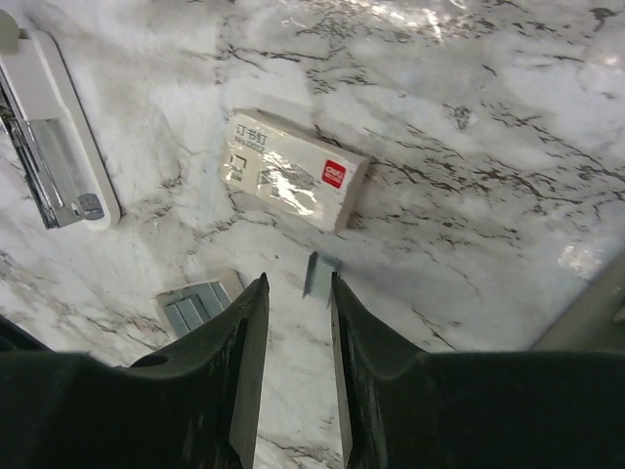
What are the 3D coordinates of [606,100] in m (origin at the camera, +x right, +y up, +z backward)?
(0.084, 0.039, -0.109)

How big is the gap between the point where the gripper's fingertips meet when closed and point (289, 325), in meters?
0.05

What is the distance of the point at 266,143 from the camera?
144 millimetres

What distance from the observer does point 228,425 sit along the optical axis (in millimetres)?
78

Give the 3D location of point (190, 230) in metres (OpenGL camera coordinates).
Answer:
(-0.065, 0.003, -0.200)

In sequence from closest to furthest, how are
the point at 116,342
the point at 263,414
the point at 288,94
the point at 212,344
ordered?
1. the point at 212,344
2. the point at 288,94
3. the point at 263,414
4. the point at 116,342

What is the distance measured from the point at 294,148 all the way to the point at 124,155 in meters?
0.11

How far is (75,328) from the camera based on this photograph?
29.1cm

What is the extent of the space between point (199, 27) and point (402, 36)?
0.276ft

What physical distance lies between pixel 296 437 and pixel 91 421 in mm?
213

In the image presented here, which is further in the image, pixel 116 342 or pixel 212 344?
pixel 116 342

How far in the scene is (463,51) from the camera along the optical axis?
0.12 m

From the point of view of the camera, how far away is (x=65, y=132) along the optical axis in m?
0.20

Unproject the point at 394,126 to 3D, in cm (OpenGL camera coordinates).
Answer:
(2.8, 3.9, -13.7)

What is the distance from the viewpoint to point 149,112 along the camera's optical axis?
0.600 feet

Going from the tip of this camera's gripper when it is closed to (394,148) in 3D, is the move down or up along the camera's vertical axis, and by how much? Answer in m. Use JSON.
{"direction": "up", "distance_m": 0.052}

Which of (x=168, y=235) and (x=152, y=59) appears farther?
(x=168, y=235)

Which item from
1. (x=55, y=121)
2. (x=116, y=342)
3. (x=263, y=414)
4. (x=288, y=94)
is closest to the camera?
(x=288, y=94)

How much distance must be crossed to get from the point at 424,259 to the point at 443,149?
0.04 m

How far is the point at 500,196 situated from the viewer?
0.13 metres

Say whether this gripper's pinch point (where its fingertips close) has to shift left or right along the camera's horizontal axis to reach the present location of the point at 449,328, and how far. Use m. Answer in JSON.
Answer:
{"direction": "right", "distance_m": 0.061}

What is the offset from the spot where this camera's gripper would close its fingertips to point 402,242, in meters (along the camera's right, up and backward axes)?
(0.041, 0.017, -0.003)

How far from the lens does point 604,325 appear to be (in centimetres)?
12.3

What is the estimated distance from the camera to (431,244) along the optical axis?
147 millimetres

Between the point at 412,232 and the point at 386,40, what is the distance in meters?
0.07

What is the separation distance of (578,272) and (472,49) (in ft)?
0.27

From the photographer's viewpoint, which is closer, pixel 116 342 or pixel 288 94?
pixel 288 94
